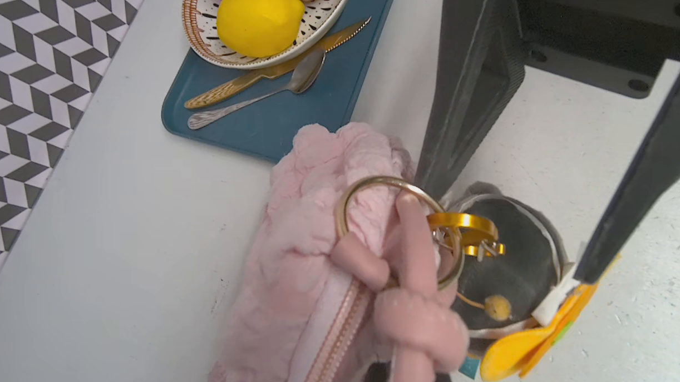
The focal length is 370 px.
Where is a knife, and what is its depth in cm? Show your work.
Position in the image: (223, 92)
Edges: (187, 108), (360, 30)
Apparent size = sqrt((360 - 187)**2 + (108 - 30)**2) = 190 px
True size ~ 19.6 cm
Depth = focal length * true size / apparent size = 370 * 19.6 / 190 = 38.2 cm
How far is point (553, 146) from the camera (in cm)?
28.8
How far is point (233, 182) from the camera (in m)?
0.35
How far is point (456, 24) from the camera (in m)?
0.12
